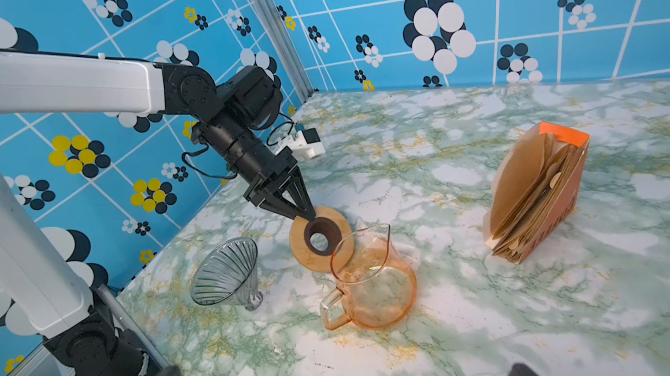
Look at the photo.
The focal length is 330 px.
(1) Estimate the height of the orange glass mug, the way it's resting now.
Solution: 8.0 cm
